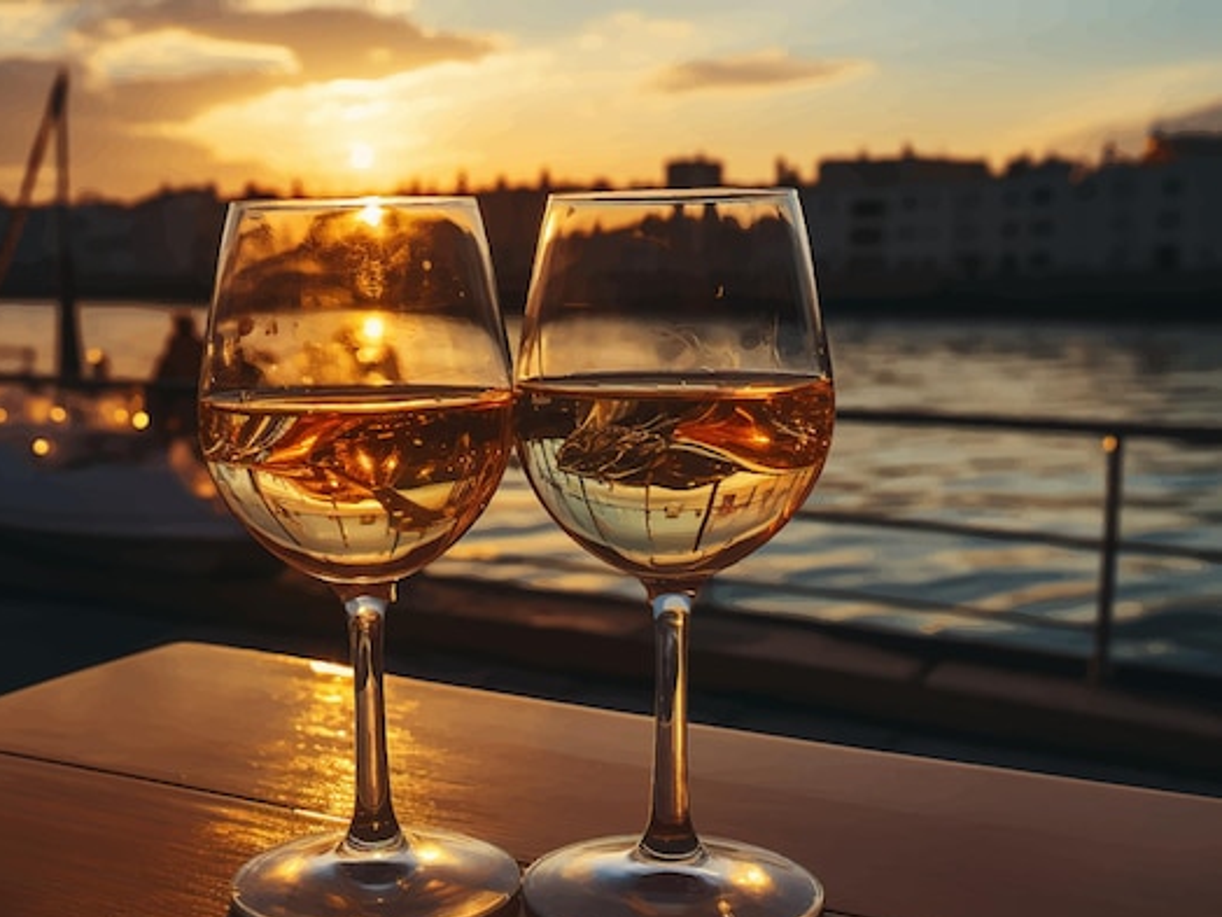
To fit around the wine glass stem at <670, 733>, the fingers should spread 8 mm.
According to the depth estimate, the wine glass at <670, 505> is 637 mm from the camera.
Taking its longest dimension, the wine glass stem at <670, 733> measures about 72 mm.
